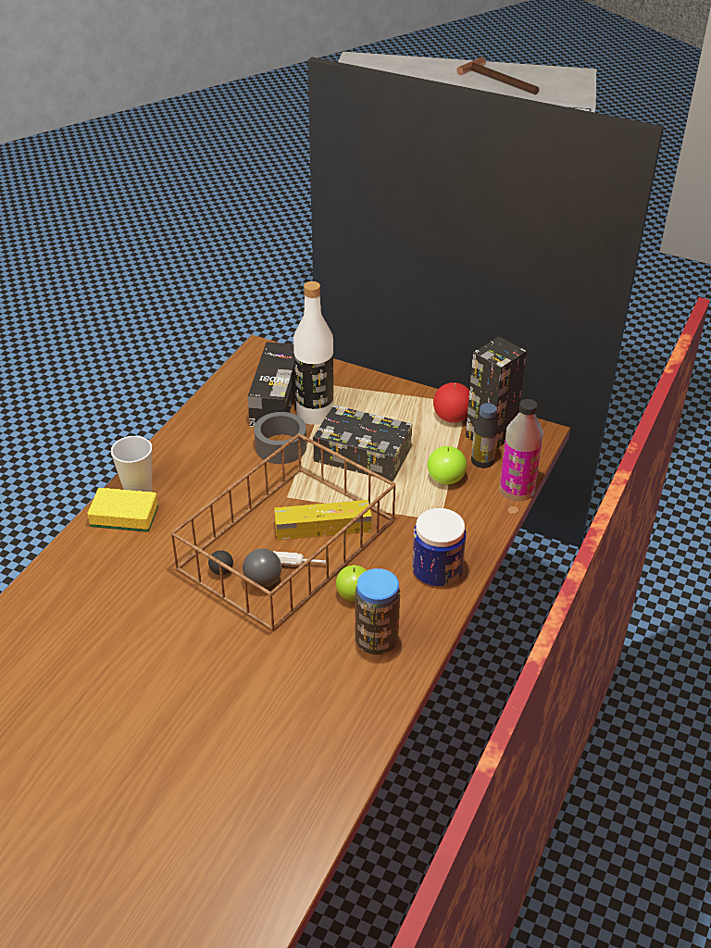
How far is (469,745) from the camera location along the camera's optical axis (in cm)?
243.4

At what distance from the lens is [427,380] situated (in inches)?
108.90

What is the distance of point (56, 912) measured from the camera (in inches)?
58.99

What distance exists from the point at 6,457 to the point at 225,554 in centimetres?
142.2

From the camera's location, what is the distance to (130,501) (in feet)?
6.701

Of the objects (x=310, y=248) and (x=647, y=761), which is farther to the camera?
(x=310, y=248)

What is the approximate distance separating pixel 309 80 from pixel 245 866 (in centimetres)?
162.2

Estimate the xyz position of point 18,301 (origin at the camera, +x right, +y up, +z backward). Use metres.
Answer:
(-1.112, 0.569, -3.718)

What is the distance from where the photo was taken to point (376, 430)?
214.9 cm

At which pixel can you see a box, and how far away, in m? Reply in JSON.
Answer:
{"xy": [320, 519], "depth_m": 2.000}

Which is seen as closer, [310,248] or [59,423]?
[59,423]

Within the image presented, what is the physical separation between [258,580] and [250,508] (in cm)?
21.1

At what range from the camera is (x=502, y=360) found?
6.818 ft

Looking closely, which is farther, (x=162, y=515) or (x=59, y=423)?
(x=59, y=423)

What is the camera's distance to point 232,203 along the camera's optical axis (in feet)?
13.835

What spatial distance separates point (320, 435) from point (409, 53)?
12.148ft

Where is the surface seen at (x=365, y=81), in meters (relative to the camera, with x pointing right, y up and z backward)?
(0.020, 0.815, -2.346)

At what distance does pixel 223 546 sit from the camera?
200.6cm
